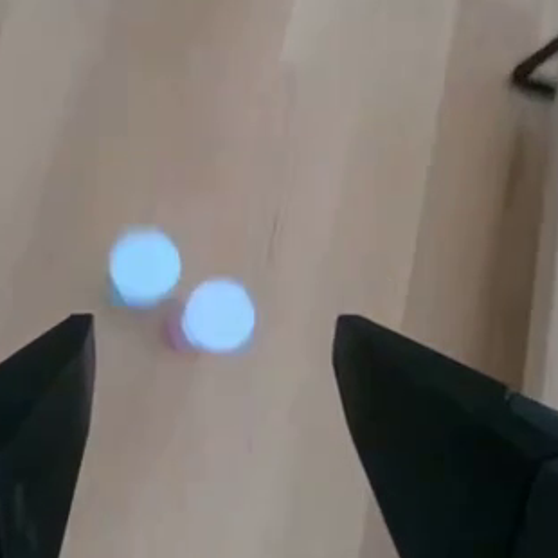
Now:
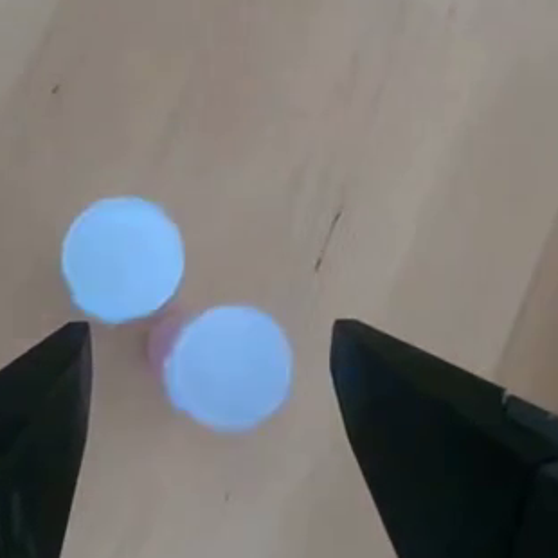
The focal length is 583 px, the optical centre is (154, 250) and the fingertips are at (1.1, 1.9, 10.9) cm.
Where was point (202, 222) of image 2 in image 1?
[190, 235]
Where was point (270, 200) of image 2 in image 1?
[229, 216]
